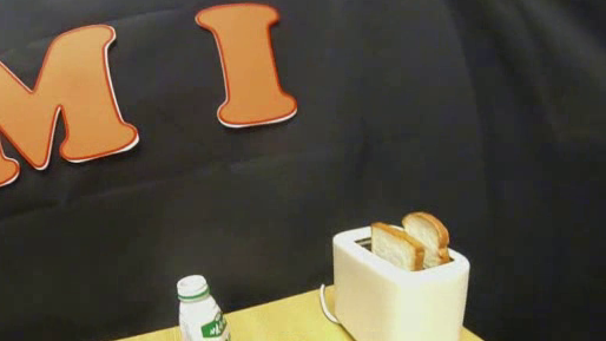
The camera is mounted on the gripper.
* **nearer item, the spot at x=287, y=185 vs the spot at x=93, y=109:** The spot at x=93, y=109
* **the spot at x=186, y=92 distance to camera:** 684 millimeters
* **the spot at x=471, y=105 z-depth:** 884 millimeters
